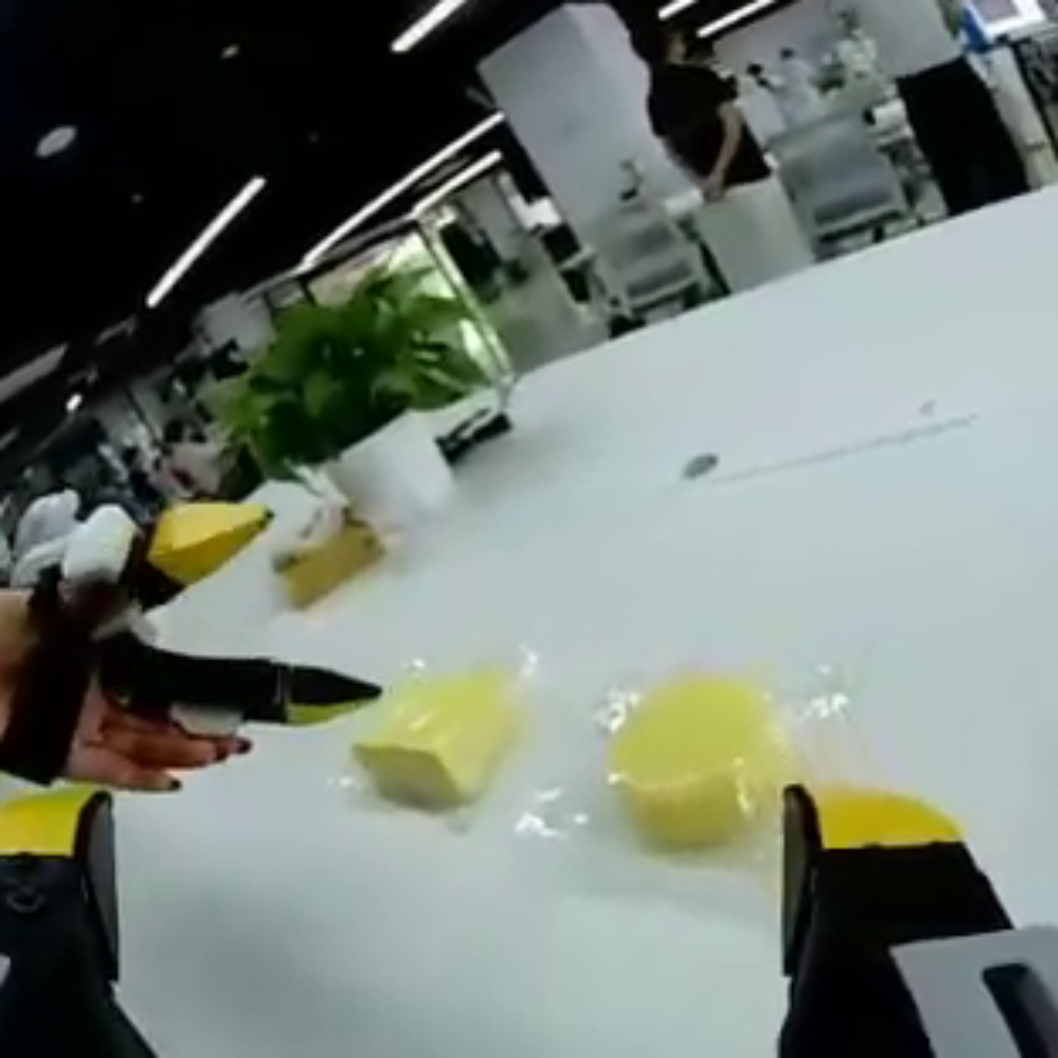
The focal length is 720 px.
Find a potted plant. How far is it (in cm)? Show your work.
Pixel: (349, 376)
Edges: (324, 468), (408, 276)
Apparent size = √((408 − 324)² + (468 − 276)²) = 210 px
Actual size ≈ 27.6 cm
Depth = focal length × actual size / apparent size = 720 × 27.6 / 210 = 94.6 cm
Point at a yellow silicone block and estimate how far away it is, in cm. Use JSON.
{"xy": [437, 735], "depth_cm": 39.1}
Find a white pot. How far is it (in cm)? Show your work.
Pixel: (393, 478)
Edges: (353, 506), (438, 450)
Apparent size = √((438 − 353)² + (506 − 450)²) = 102 px
Actual size ≈ 13.4 cm
Depth = focal length × actual size / apparent size = 720 × 13.4 / 102 = 94.6 cm
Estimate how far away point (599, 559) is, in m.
0.565
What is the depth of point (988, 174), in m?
1.853
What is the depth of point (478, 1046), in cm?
22.6
